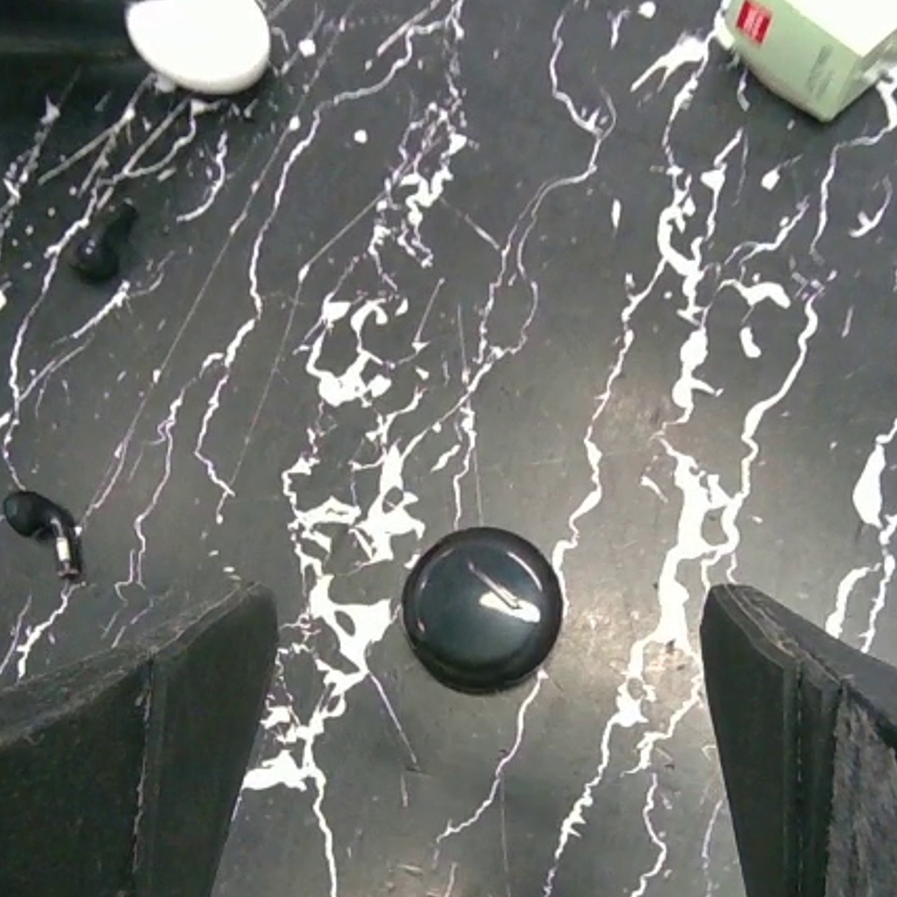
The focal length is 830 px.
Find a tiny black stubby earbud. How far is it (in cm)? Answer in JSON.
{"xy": [30, 513], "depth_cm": 26.4}
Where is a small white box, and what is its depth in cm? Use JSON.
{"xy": [818, 47], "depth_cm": 28.4}
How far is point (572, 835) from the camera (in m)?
0.247
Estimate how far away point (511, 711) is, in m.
0.257
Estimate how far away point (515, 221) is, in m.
0.302
